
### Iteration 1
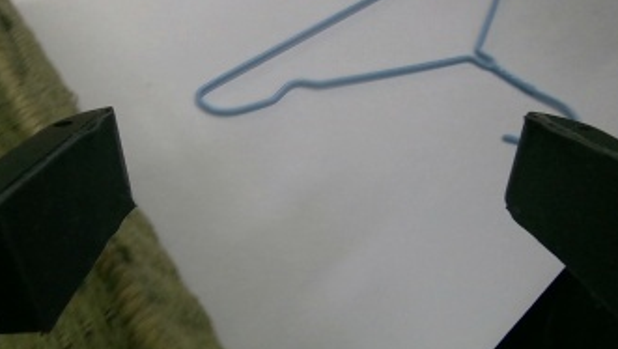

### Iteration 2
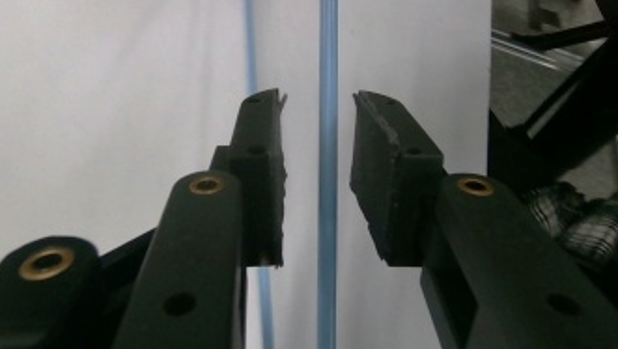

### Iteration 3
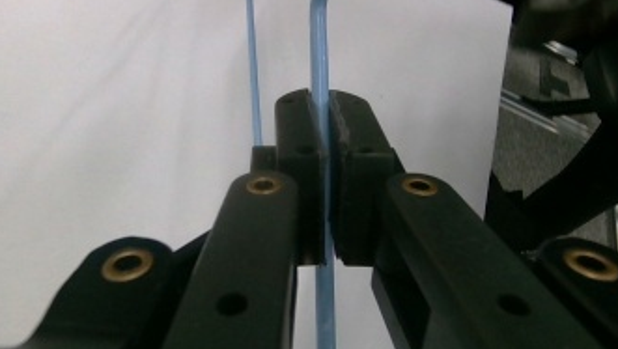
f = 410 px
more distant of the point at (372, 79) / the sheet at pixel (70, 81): The point at (372, 79).
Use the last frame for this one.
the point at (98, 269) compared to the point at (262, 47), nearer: The point at (98, 269).
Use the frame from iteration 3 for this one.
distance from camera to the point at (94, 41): 290 millimeters.
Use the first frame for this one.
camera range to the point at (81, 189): 75 millimeters.
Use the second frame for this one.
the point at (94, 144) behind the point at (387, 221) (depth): 127 millimeters.
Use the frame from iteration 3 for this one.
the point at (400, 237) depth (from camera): 72 millimeters.
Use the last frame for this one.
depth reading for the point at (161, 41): 307 millimeters.
